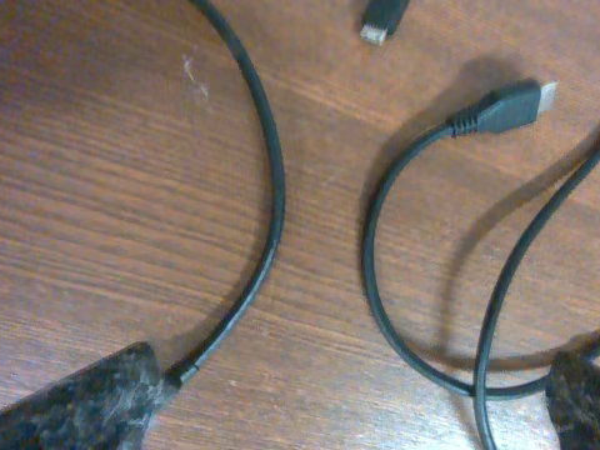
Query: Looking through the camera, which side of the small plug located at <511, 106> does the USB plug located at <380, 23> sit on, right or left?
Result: left
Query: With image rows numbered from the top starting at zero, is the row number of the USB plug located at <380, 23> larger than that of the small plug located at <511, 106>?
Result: no
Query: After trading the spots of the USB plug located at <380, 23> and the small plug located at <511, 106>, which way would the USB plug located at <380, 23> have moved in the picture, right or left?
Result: right
